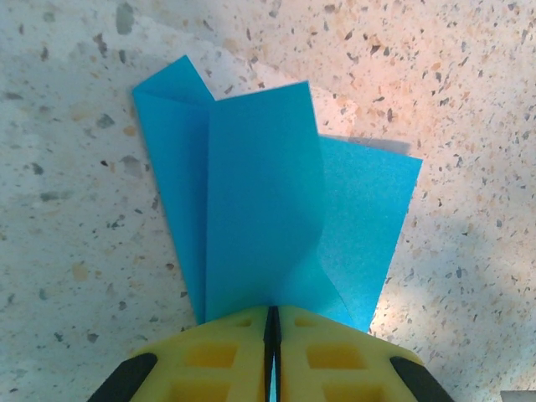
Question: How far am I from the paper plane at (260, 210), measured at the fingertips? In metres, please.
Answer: 0.034 m

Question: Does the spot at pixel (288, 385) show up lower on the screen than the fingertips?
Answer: yes

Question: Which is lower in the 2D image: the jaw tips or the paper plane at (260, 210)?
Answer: the jaw tips

